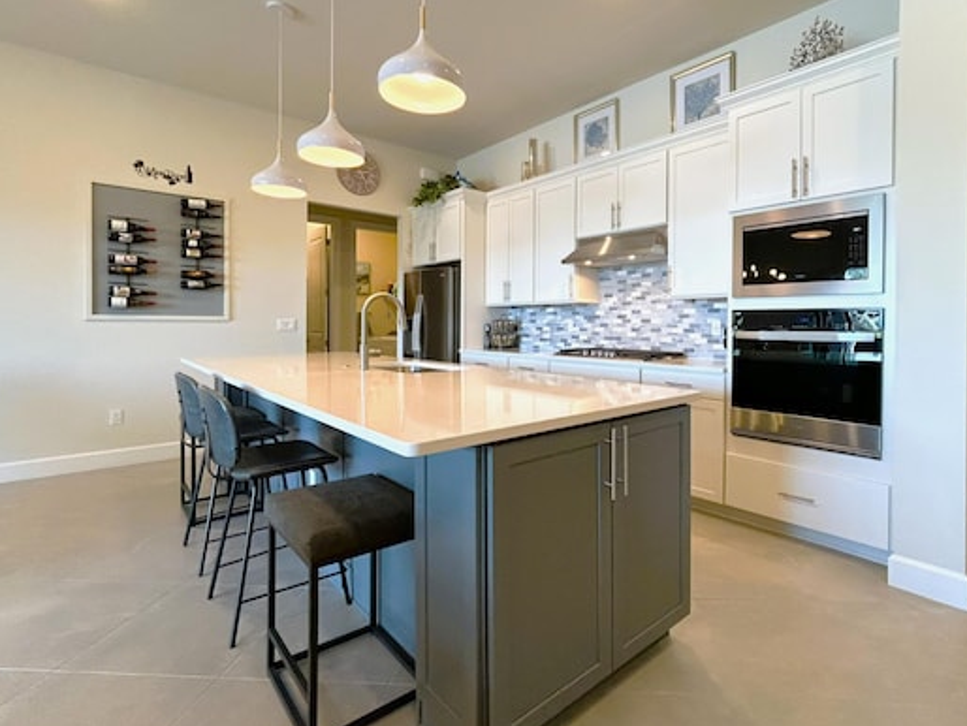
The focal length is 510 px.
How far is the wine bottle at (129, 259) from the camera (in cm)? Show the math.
Edges: (107, 259), (156, 261)
True size ≈ 36.9 cm
Apparent size = sqrt((156 - 107)^2 + (261 - 259)^2) = 49 px
Depth = focal length * true size / apparent size = 510 * 36.9 / 49 = 384.1 cm
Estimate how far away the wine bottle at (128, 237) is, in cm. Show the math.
Edges: (107, 236), (155, 239)
True size ≈ 36.5 cm
Apparent size = sqrt((155 - 107)^2 + (239 - 236)^2) = 48 px
Depth = focal length * true size / apparent size = 510 * 36.5 / 48 = 387.8 cm
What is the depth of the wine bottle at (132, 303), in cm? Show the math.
Edges: (108, 303), (156, 302)
True size ≈ 36.1 cm
Apparent size = sqrt((156 - 108)^2 + (303 - 302)^2) = 48 px
Depth = focal length * true size / apparent size = 510 * 36.1 / 48 = 383.6 cm
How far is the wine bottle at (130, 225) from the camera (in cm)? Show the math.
Edges: (107, 227), (152, 227)
True size ≈ 34.3 cm
Apparent size = 152 - 107 = 45 px
Depth = focal length * true size / apparent size = 510 * 34.3 / 45 = 388.7 cm
